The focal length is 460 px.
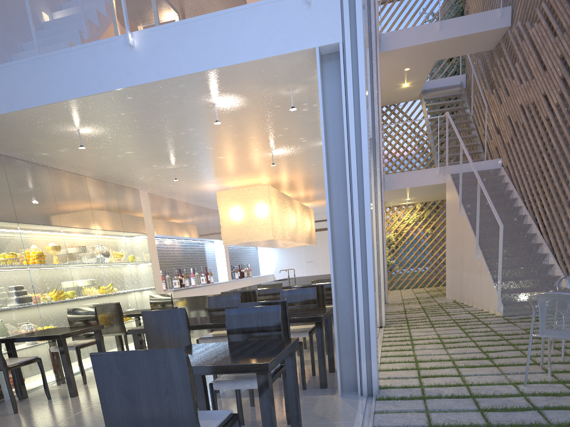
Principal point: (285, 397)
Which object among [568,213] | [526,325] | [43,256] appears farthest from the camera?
[568,213]

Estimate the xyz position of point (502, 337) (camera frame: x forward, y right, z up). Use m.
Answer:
(2.70, 1.28, 0.36)

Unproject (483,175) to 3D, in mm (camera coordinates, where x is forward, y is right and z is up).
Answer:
(4784, 2073, 2322)

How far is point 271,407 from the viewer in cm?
112

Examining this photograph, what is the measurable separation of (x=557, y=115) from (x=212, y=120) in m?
2.96

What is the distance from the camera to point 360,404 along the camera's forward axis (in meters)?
1.74

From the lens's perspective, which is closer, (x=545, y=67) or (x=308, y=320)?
(x=308, y=320)

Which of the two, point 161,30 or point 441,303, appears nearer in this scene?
point 161,30

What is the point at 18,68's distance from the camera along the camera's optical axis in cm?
177

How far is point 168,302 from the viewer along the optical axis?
11.8 ft

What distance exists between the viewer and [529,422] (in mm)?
1397

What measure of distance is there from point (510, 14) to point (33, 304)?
5.15 metres

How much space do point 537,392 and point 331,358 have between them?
0.93 metres

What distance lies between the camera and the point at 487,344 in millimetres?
2571

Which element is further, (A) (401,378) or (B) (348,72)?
(A) (401,378)

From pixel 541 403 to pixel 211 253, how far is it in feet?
15.1

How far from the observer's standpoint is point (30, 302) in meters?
2.54

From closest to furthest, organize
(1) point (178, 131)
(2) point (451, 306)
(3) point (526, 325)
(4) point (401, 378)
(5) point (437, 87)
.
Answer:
(4) point (401, 378), (1) point (178, 131), (3) point (526, 325), (2) point (451, 306), (5) point (437, 87)

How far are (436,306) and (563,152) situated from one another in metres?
1.56

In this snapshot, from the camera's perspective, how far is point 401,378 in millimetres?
2069

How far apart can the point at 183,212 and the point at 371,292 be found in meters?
3.34

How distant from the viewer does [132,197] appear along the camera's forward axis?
11.7 feet

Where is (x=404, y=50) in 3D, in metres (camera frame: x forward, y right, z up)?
(4.75, 1.24, 3.61)
